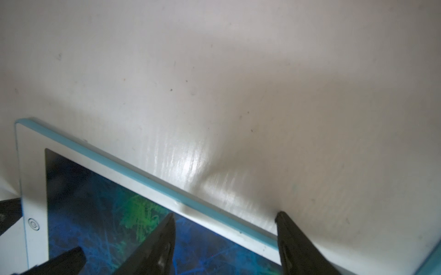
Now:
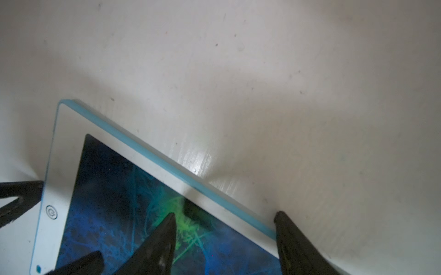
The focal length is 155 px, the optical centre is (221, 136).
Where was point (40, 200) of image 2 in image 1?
[22, 215]
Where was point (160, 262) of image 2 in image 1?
on the gripper
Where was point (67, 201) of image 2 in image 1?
[45, 213]
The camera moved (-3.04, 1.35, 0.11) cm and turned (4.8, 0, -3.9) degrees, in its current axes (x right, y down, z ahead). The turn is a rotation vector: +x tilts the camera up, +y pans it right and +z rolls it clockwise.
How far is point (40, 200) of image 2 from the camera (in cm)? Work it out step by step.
In image 1: (22, 215)
Lens distortion: small, but non-square pixels can throw off triangulation
Depth by eye ≈ 13.7 cm
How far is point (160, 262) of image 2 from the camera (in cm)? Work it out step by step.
In image 1: it moves with the camera, so can't triangulate
Depth by eye ≈ 7.9 cm
